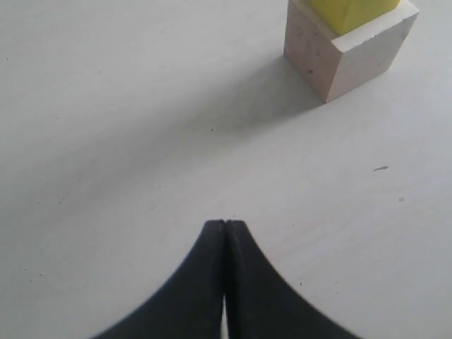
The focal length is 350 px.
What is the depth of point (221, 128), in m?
0.360
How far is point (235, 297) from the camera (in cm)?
8.0
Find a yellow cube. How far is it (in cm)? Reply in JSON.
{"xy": [353, 10], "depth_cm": 27.3}
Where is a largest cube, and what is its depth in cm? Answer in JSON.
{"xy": [345, 50], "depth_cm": 28.8}
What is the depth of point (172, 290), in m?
0.075
